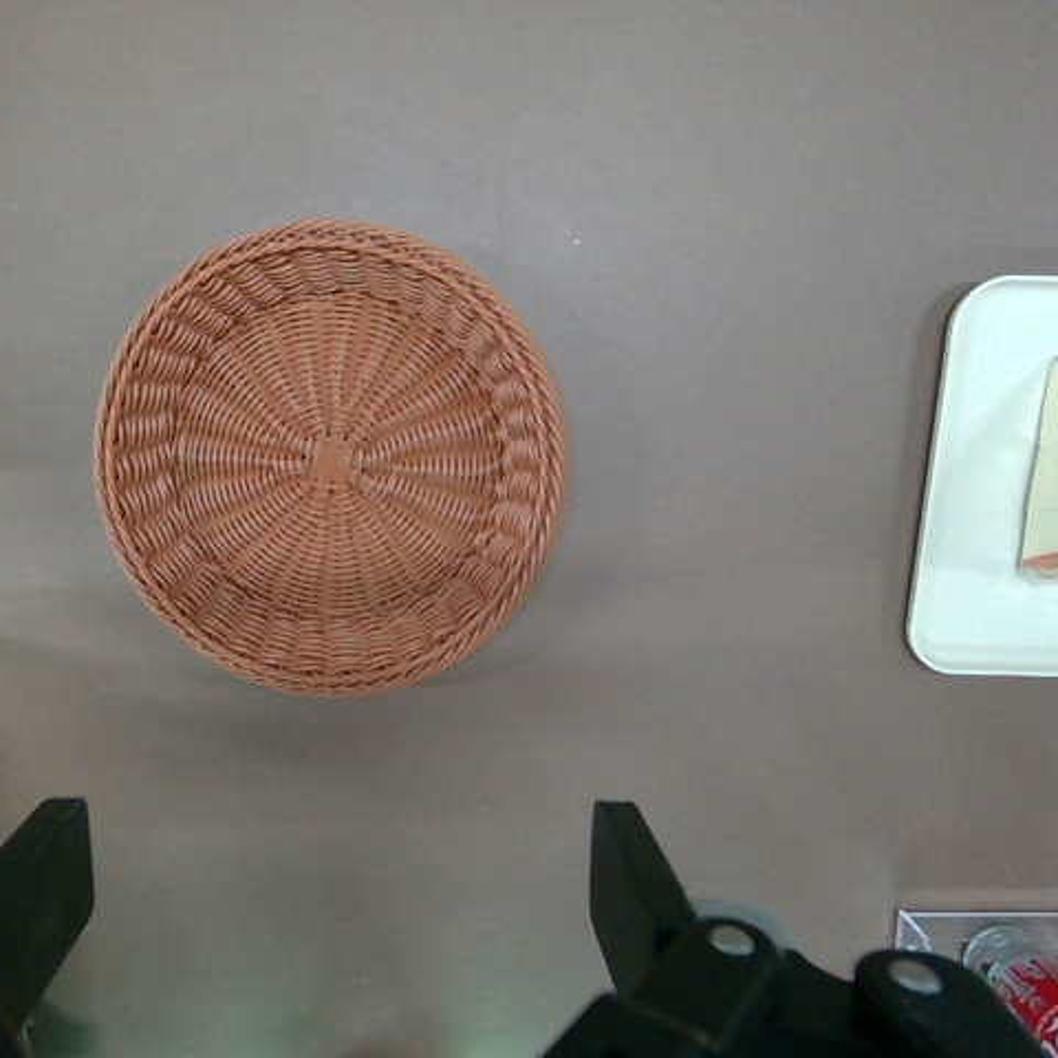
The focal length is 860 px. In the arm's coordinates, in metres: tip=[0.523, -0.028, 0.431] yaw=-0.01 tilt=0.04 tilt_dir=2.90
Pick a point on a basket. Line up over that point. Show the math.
Basket: pixel (329, 419)
Spot straight below the gripper: (416, 522)
Error right in the picture ≈ -0.057 m
Error up in the picture ≈ 0.068 m
Picture right, in the arm's axes = (cos(yaw), sin(yaw)) = (cos(-0.01), sin(-0.01)) = (1.000, -0.010)
Picture up, in the arm's axes = (-sin(yaw), cos(yaw)) = (0.010, 1.000)
Move = error right × picture right + error up × picture up = -0.057 × (1.000, -0.010) + 0.068 × (0.010, 1.000) = (-0.056, 0.069) m
New position = tip + move = (0.523, -0.028) + (-0.056, 0.069) = (0.467, 0.041) m
Length of the move = √((-0.056)² + 0.069²) = 0.089 m
Lined up before the move (within 0.02 m)? 0.089 ≥ 0.02, so no
